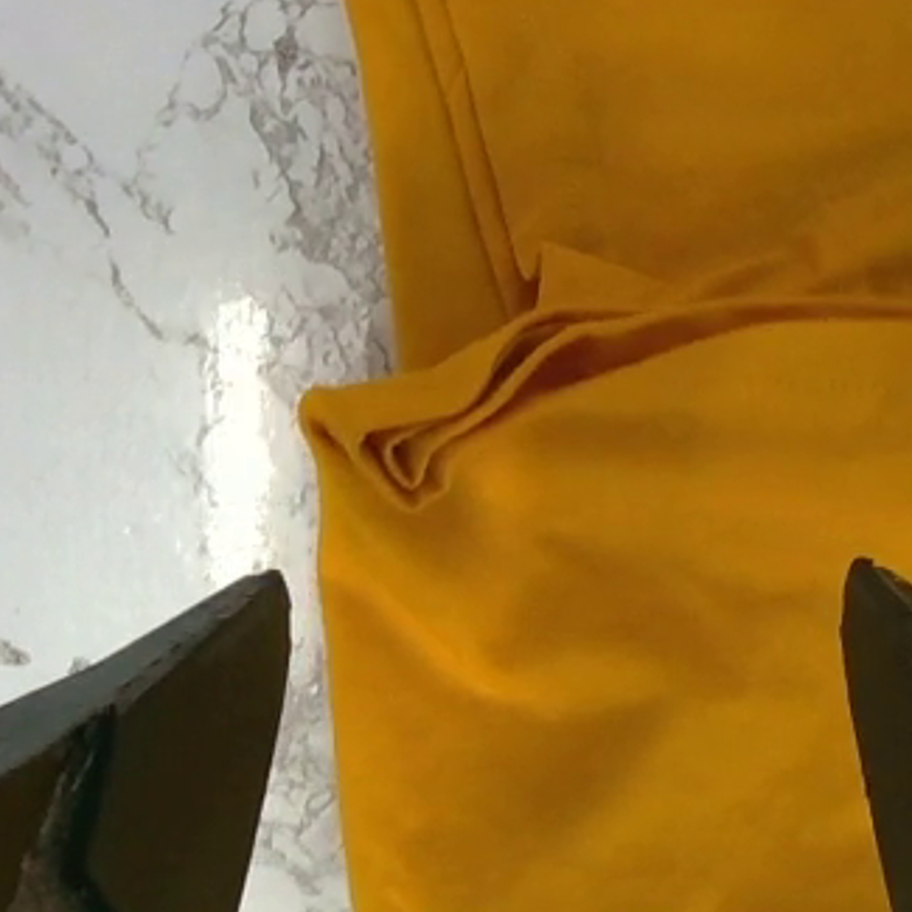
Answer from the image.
Along the gripper's forward direction, how far do the fingertips have left to the yellow cloth at 899,175, in cm? 9.3
Test item: indicate whether the yellow cloth at 899,175 is located left or right of the gripper. right
